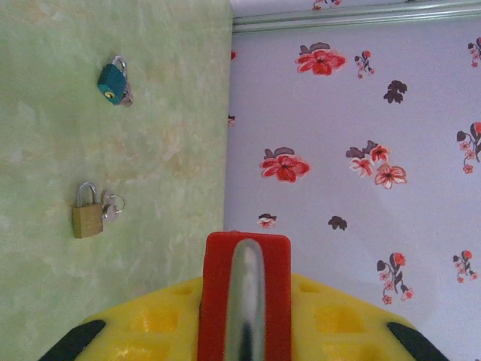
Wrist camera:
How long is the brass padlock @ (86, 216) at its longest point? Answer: I'd guess 4.3 centimetres.
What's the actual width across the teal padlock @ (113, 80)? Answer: I'd estimate 2.3 centimetres.
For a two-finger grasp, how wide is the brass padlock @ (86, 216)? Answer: About 2.3 centimetres across.
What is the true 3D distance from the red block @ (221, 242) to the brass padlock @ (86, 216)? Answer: I'd say 19.3 centimetres.
